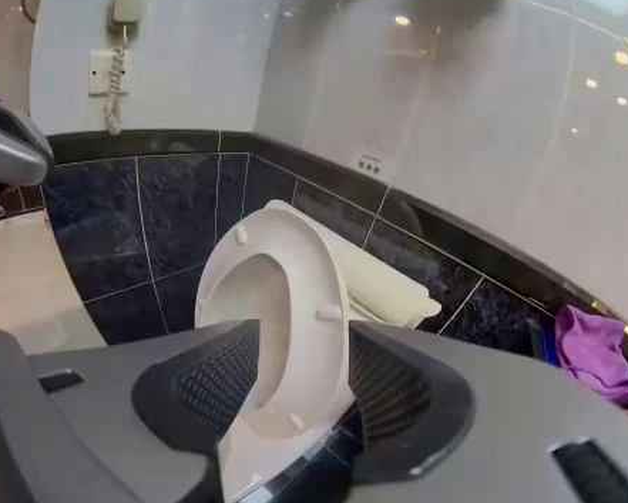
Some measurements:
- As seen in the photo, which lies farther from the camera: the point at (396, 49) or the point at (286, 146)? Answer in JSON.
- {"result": "point at (286, 146)"}
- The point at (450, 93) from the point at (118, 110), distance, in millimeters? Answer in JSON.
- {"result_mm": 643}
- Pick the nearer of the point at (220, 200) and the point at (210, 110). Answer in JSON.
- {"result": "point at (210, 110)"}
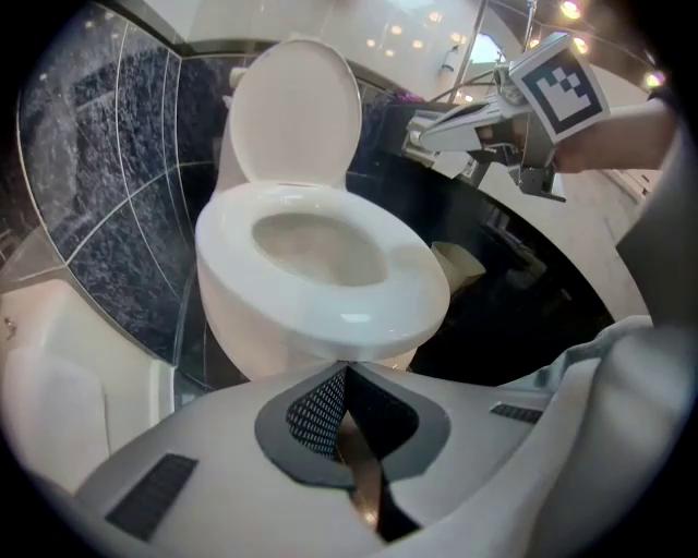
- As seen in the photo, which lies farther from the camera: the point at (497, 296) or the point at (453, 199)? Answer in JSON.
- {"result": "point at (453, 199)"}
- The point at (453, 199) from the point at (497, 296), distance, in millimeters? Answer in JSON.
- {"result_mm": 491}
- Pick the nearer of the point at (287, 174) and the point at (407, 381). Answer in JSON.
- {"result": "point at (407, 381)"}
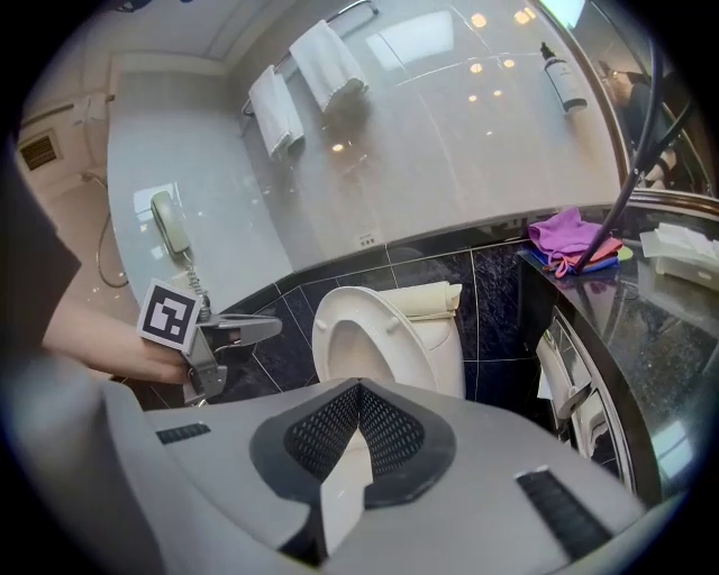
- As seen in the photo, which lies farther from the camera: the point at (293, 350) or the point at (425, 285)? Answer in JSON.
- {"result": "point at (293, 350)"}
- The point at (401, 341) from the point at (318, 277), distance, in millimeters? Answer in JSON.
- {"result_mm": 467}
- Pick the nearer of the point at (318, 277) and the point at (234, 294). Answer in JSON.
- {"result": "point at (234, 294)"}
